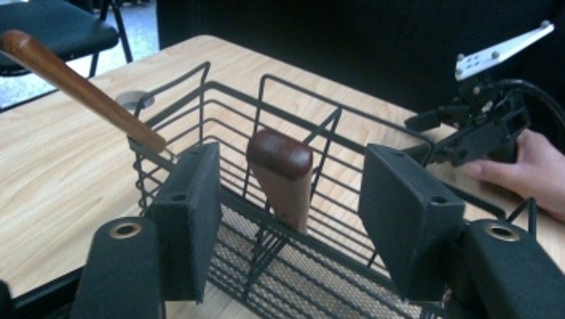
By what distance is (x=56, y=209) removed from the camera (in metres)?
0.292

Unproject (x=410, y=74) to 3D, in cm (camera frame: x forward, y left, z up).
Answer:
(124.2, -44.8, 30.0)

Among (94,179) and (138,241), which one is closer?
(138,241)

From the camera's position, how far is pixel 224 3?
1.481 meters

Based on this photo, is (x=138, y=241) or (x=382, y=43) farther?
(x=382, y=43)

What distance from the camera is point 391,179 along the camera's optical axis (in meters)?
0.091

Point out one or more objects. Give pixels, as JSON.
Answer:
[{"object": "wooden handle", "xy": [284, 177]}]

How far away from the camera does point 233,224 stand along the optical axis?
311mm

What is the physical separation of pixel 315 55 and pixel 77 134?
3.838 ft

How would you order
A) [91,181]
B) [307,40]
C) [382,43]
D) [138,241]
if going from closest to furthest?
[138,241] < [91,181] < [382,43] < [307,40]

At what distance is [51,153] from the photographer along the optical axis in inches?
13.52

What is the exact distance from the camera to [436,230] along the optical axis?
7.8cm

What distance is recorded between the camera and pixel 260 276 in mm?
276

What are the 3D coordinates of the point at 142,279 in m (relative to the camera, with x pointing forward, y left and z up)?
(0.053, 0.022, -0.019)

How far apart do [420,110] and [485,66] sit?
3.249ft

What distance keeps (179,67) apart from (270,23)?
1033 millimetres

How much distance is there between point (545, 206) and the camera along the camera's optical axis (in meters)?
0.376

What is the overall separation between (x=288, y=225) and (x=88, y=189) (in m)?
0.241
